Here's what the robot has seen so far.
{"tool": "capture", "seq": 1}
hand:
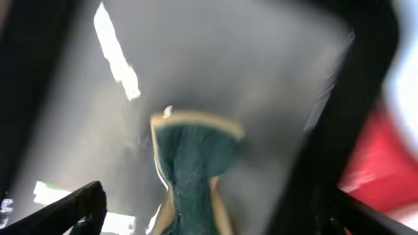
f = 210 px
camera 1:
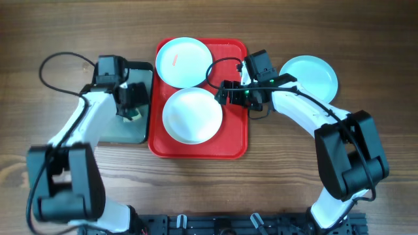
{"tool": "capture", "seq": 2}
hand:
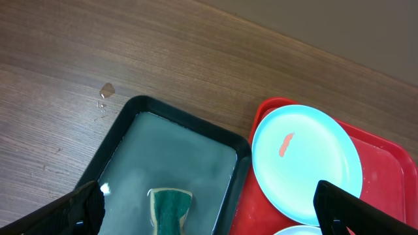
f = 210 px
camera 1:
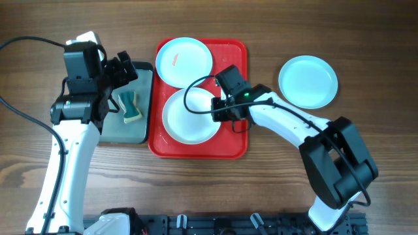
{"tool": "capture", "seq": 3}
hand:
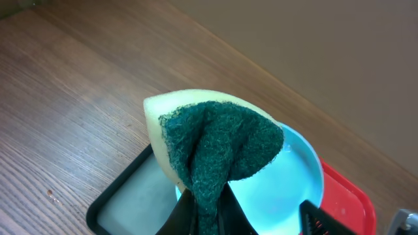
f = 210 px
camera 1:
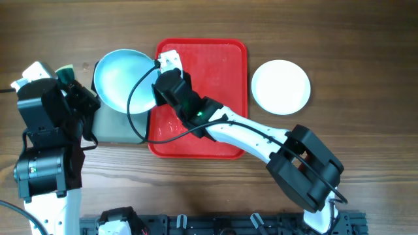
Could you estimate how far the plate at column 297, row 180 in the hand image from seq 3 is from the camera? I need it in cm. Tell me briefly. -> Maybe 27.6 cm.
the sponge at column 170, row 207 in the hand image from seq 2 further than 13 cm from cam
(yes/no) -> Yes.
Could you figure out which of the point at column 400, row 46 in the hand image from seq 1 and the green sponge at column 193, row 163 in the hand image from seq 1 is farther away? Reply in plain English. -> The point at column 400, row 46 in the hand image from seq 1, by depth.
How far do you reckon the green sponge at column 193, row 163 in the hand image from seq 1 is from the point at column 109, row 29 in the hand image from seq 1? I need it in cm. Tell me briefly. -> Around 10.0 cm.
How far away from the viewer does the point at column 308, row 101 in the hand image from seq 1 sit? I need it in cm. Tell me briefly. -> 14.2 cm or so.
